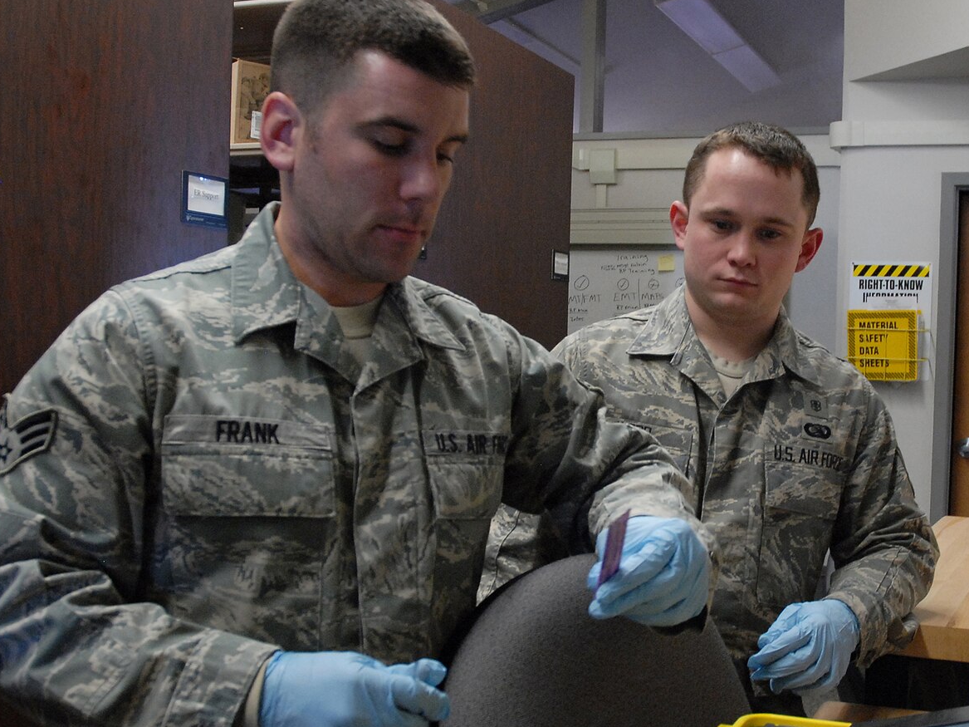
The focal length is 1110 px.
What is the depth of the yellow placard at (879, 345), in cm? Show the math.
Edge pixels: (847, 345), (918, 345)
Real size ≈ 27.9 cm
Apparent size = 918 - 847 = 71 px
Depth = focal length × real size / apparent size = 1110 × 27.9 / 71 = 436.2 cm
